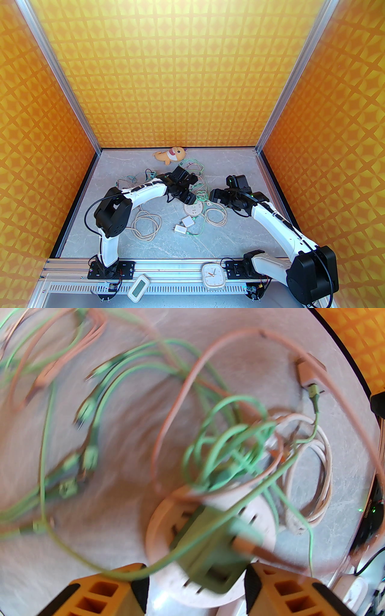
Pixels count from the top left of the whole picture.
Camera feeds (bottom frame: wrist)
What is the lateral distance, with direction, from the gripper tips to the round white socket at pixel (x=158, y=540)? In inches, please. 0.6 inches left.
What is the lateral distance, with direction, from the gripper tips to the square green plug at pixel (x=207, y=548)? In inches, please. 0.5 inches right.
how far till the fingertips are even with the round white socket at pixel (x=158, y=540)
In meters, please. About 0.032 meters along the axis.
